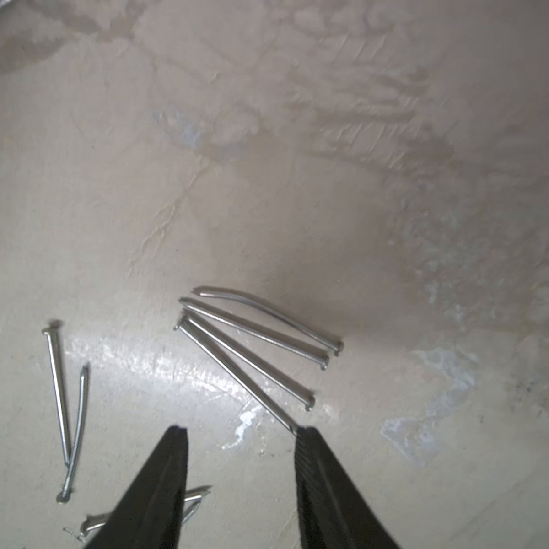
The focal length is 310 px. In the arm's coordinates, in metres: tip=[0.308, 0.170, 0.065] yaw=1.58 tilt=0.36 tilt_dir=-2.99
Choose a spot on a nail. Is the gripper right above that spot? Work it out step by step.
Nail: pixel (266, 334)
Where the gripper would land: (249, 369)
Offset right in the image ≈ 0.007 m
Offset up in the image ≈ 0.017 m
Image right, in the arm's axes = (cos(yaw), sin(yaw)) = (cos(1.58), sin(1.58)) = (-0.009, 1.000)
Image up, in the arm's axes = (-sin(yaw), cos(yaw)) = (-1.000, -0.009)
Move = offset right × image right + offset up × image up = 0.007 × (-0.009, 1.000) + 0.017 × (-1.000, -0.009) = (-0.017, 0.007) m
Goal = tip + move = (0.308, 0.170) + (-0.017, 0.007) = (0.291, 0.177) m
Distance to move = √((-0.017)² + 0.007²) = 0.018 m
Lined up (within 0.02 m)? 0.018 < 0.02, so yes
